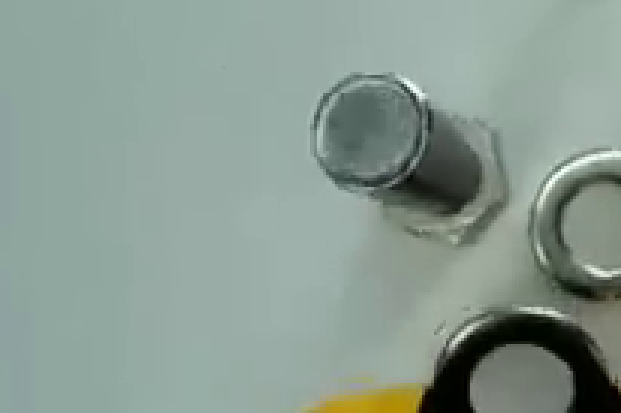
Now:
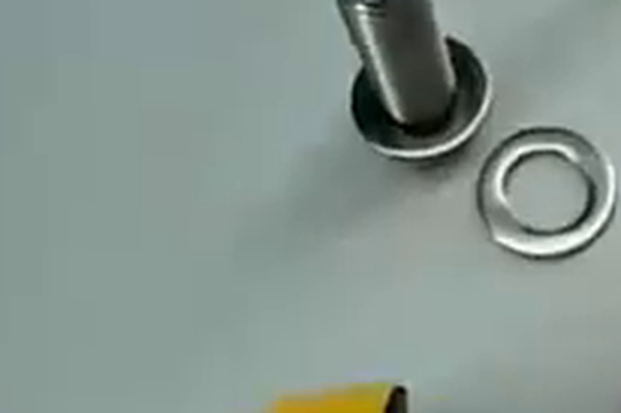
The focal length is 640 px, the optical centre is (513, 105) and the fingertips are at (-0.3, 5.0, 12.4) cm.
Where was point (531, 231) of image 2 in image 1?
[599, 270]
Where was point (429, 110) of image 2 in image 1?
[459, 189]
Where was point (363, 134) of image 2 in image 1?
[401, 218]
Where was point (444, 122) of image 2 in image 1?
[475, 191]
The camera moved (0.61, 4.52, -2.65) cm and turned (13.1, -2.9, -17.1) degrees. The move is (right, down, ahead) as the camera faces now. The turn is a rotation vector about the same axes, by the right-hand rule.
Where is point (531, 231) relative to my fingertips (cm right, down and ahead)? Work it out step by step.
In image 1: (599, 270)
Lens distortion: small
Without the rotation = (599, 270) rotated by (-13.1, 2.9, 17.1) degrees = (561, 464)
Disparity in y = 464 - 231 = 233 px
Pixels from centre = 464 - 105 = 359 px
Depth = (focal length * move down - pixels from centre * move ahead) / disparity = (640 * 4.52 - 359 * (-2.65)) / 233 = (2892.8 - (-951.35)) / 233 = 3844.15 / 233 = 16.5 cm
Right of the camera = (x - centre x) * depth / focal length = (531 - 513) * 16.5 / 640 = 0.5 cm
Down from the camera = (y - centre y) * depth / focal length = (231 - 105) * 16.5 / 640 = 3.2 cm
From the fingertips = (right, down, depth) - fingertips = (0.5, 3.2, 16.5) - (-0.3, 5.0, 12.4) = (0.8, -1.8, 4.1) cm
Between the fingers? no
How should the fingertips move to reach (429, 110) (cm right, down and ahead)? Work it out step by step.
In image 1: (459, 189)
Lens distortion: small
Without the rotation = (459, 189) rotated by (-13.1, 2.9, 17.1) degrees = (443, 326)
Disparity in y = 326 - 110 = 216 px
Pixels from centre = 326 - 105 = 221 px
Depth = (focal length * move down - pixels from centre * move ahead) / disparity = (640 * 4.52 - 221 * (-2.65)) / 216 = (2892.8 - (-585.65)) / 216 = 3478.45 / 216 = 16.1 cm
Right of the camera = (x - centre x) * depth / focal length = (429 - 513) * 16.1 / 640 = -2.1 cm
Down from the camera = (y - centre y) * depth / focal length = (110 - 105) * 16.1 / 640 = 0.1 cm
From the fingertips = (right, down, depth) - fingertips = (-2.1, 0.1, 16.1) - (-0.3, 5.0, 12.4) = (-1.8, -4.9, 3.7) cm
Between the fingers? no
